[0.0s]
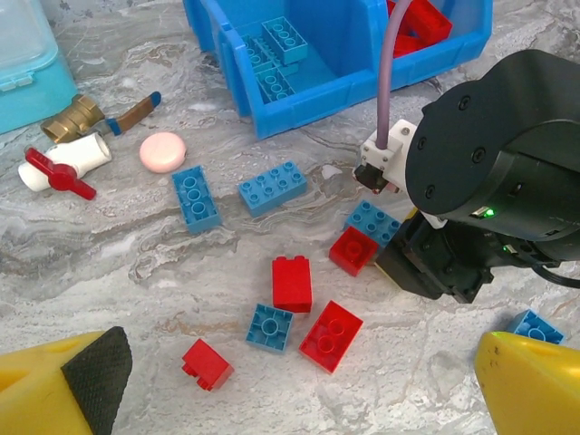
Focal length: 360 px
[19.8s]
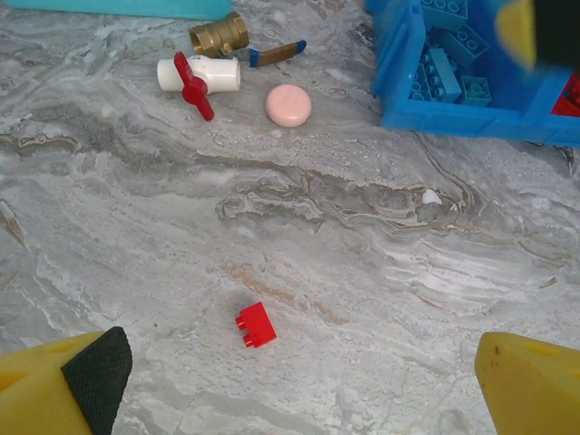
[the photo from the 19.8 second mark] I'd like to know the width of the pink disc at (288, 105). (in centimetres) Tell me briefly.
The width across the pink disc at (288, 105) works out to 4.8 centimeters.

